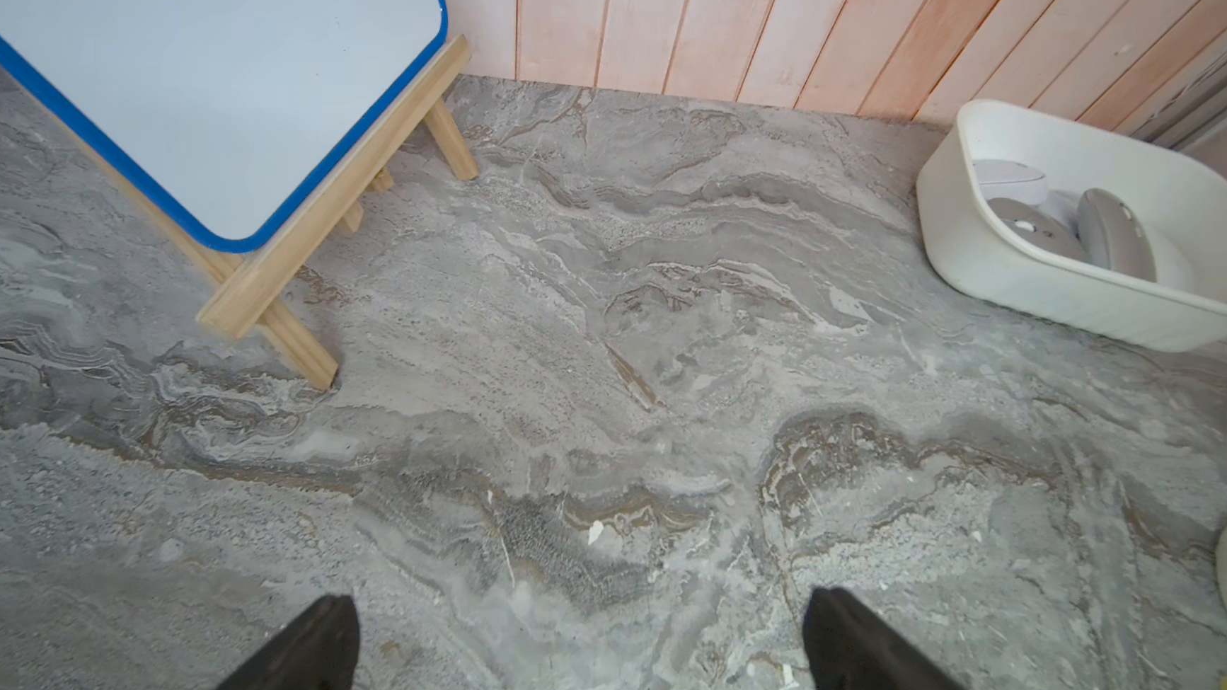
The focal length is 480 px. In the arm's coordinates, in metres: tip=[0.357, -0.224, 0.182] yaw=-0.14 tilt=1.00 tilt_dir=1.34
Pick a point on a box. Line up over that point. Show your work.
Box: pixel (1061, 301)
Going straight down, the gripper lands at: (539, 621)
Error right in the image ≈ 0.372 m
Error up in the image ≈ 0.191 m
Image right, in the arm's axes = (cos(yaw), sin(yaw)) = (cos(-0.14), sin(-0.14)) = (0.990, -0.140)
Image up, in the arm's axes = (-sin(yaw), cos(yaw)) = (0.140, 0.990)
Move = error right * image right + error up * image up = 0.372 * (0.990, -0.140) + 0.191 * (0.140, 0.990) = (0.395, 0.137) m
Target = tip + move = (0.357, -0.224) + (0.395, 0.137) = (0.752, -0.087) m
Length of the move = sqrt(0.395^2 + 0.137^2) = 0.418 m
Already lined up (within 0.02 m)? 0.418 >= 0.02, so no
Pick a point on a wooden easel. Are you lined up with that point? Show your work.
Wooden easel: pixel (171, 51)
Going straight down, the gripper lands at: (539, 621)
Error right in the image ≈ -0.158 m
Error up in the image ≈ 0.181 m
Image right, in the arm's axes = (cos(yaw), sin(yaw)) = (cos(-0.14), sin(-0.14)) = (0.990, -0.140)
Image up, in the arm's axes = (-sin(yaw), cos(yaw)) = (0.140, 0.990)
Move = error right * image right + error up * image up = -0.158 * (0.990, -0.140) + 0.181 * (0.140, 0.990) = (-0.131, 0.201) m
Target = tip + move = (0.357, -0.224) + (-0.131, 0.201) = (0.226, -0.023) m
Length of the move = sqrt((-0.131)^2 + 0.201^2) = 0.240 m
Lined up (within 0.02 m)? 0.240 >= 0.02, so no
